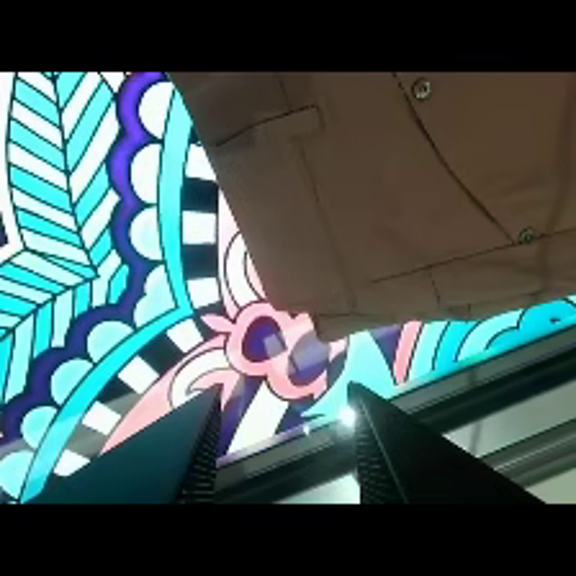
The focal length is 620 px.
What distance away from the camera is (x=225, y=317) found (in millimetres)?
337

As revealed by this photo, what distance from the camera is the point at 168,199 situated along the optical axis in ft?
1.046

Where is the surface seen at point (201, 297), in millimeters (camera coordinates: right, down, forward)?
(-36, -1, 333)

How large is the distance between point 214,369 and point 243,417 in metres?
0.033

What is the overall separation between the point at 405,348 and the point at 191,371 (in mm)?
120

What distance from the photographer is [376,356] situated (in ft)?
1.144

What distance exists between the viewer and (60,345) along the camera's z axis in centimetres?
33.3

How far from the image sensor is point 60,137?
30.6 centimetres

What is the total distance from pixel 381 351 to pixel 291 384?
0.054 metres

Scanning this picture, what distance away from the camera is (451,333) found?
34.8 cm

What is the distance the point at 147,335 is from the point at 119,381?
3.1 centimetres

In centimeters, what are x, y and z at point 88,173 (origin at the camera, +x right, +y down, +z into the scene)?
(-9.1, -6.3, 31.2)

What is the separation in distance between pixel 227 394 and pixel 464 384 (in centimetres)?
13.4

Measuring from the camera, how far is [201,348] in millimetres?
340

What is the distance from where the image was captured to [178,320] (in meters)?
0.335

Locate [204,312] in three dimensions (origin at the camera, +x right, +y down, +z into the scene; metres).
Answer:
(-0.035, 0.008, 0.335)

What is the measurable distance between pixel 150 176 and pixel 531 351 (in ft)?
0.755

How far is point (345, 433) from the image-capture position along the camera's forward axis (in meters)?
0.356
